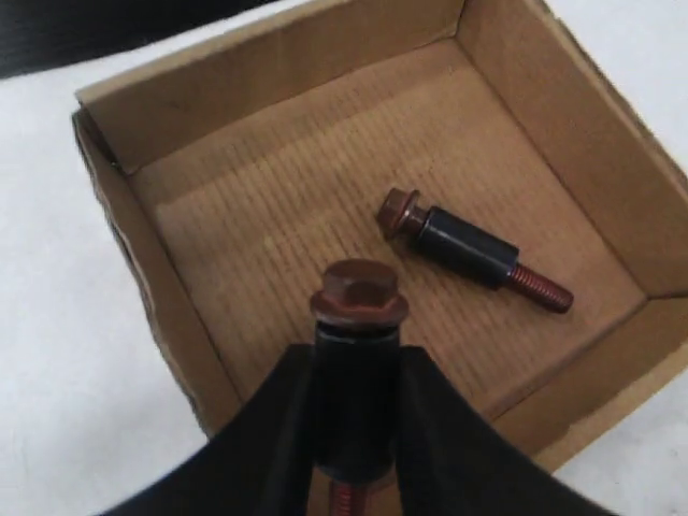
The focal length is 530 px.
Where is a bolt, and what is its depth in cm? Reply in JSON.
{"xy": [449, 241], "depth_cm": 18.5}
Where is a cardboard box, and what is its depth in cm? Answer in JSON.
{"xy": [244, 156], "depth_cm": 20.2}
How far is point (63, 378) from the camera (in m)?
0.17
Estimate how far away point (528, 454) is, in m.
0.15
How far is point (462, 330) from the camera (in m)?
0.19
